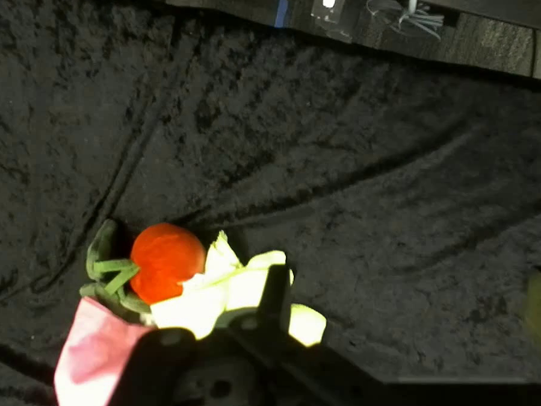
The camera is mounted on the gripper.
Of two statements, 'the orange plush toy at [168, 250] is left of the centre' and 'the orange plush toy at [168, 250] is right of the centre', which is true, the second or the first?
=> the first
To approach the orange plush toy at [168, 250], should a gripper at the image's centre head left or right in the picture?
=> left
